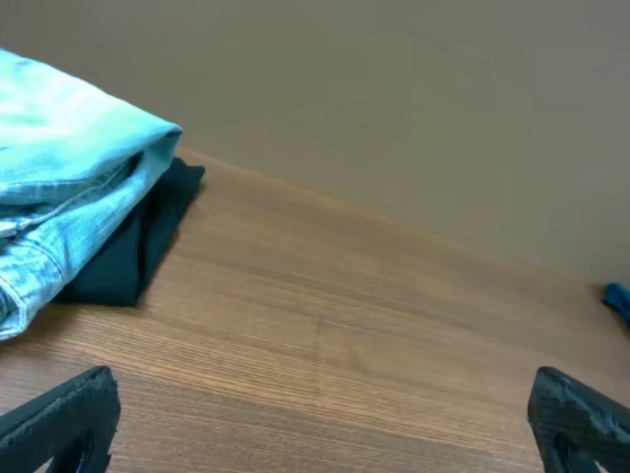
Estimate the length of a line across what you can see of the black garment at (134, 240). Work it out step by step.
Real size ~ 4.4 cm
Edges: (118, 226), (159, 261)
Size in the image = sqrt((159 - 118)**2 + (261 - 226)**2) = 54 px
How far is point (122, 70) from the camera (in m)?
0.54
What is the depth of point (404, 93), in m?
0.56
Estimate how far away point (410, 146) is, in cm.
60.1
